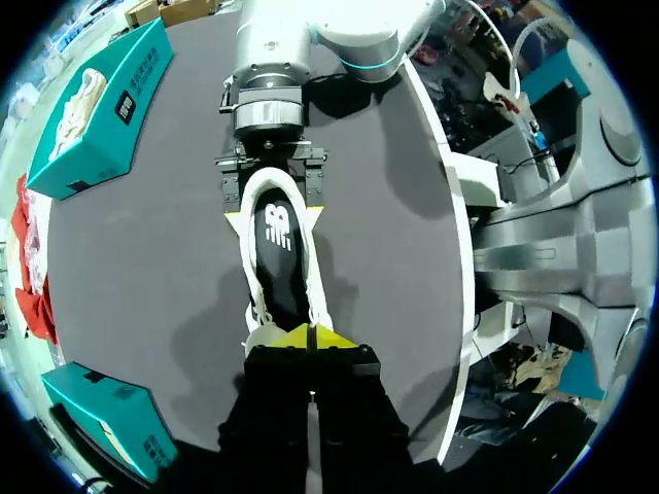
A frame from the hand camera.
How far from the camera would you say point (400, 147) is?
35.9 cm.
Point (428, 124) to point (439, 217), how far?
22.0 cm.
what is distance of point (371, 169) to the camera
34.2 cm.
Tell me the distance from the viewpoint to point (472, 97).
143.7 cm.
Point (420, 129) is how far from point (391, 119)?
7.0 cm.
